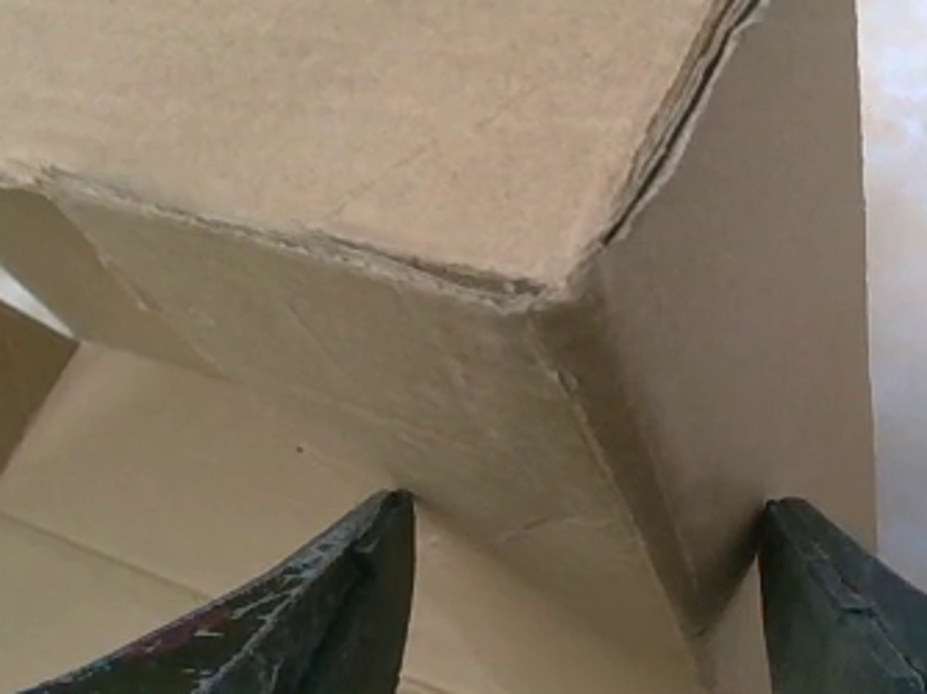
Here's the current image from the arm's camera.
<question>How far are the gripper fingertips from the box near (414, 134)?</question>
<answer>About 6.9 cm.</answer>
